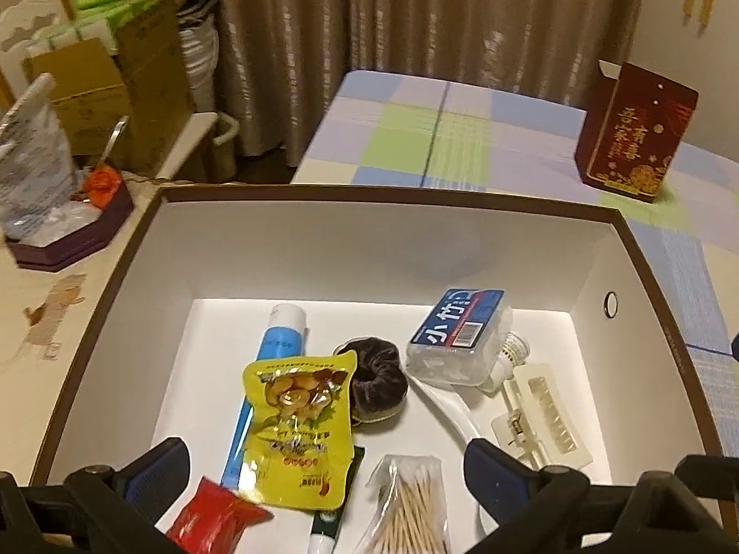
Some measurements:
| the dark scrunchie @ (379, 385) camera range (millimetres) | 306 |
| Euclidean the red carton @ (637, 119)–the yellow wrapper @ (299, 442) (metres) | 0.50 |
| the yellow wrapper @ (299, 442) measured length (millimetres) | 103 |
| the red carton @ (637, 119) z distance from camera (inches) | 16 |
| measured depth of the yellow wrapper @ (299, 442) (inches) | 12 |
